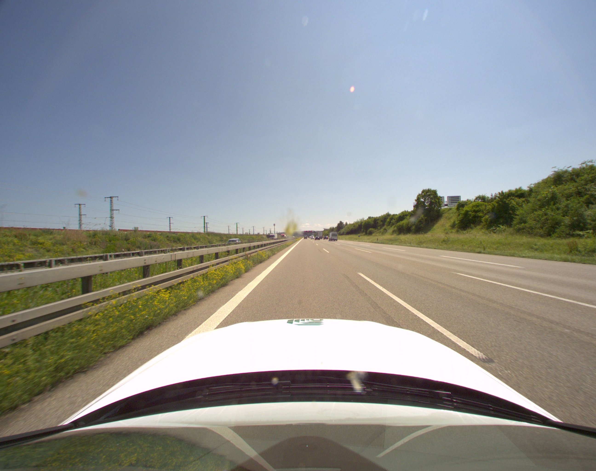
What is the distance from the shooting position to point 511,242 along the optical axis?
63.9ft

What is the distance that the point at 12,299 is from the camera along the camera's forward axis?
138 inches

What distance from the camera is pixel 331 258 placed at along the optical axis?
15.3 m

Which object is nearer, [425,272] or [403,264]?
[425,272]

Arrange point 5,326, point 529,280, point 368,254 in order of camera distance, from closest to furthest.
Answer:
point 5,326, point 529,280, point 368,254

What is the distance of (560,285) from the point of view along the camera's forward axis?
637 cm

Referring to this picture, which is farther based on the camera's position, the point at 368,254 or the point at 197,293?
the point at 368,254

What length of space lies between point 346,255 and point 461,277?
1025cm

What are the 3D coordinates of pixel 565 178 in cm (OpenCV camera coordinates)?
(2655, -551, 2248)

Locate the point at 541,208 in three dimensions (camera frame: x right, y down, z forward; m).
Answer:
(24.74, -2.58, 23.06)

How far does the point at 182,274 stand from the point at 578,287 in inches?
424

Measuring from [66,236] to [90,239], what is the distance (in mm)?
2494

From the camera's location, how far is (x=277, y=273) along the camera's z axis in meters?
9.41

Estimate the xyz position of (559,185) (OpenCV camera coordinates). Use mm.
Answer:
(25435, -4707, 22028)

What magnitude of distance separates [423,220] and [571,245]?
37.6 m

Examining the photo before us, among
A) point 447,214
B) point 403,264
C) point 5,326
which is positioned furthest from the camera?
point 447,214

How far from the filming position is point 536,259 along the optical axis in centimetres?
1310

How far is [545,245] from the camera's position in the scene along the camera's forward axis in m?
16.4

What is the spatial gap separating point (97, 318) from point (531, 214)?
103ft

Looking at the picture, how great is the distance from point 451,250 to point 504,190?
17305mm

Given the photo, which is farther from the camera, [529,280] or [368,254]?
[368,254]

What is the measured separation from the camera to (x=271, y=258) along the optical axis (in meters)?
16.0

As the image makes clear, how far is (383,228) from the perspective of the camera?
6889 cm
